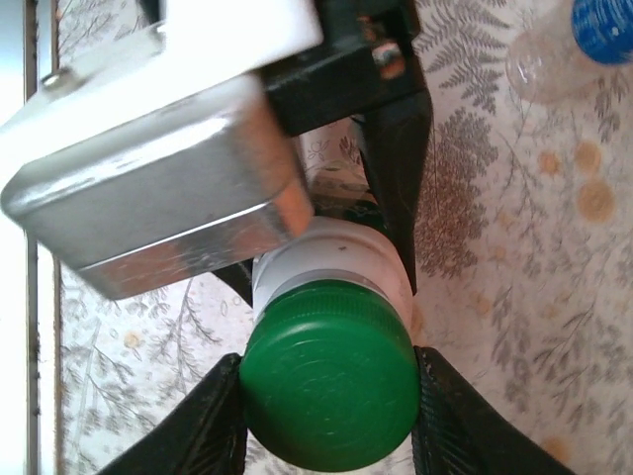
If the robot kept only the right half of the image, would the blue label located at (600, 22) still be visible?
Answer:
yes
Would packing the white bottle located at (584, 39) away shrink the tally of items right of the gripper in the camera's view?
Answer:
yes
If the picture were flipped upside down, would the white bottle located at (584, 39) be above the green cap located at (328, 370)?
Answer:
no
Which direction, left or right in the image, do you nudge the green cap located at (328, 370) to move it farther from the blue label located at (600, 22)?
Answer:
left
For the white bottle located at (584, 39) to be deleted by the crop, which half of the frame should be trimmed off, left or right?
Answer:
right
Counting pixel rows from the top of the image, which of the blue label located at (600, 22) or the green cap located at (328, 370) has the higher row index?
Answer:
the green cap
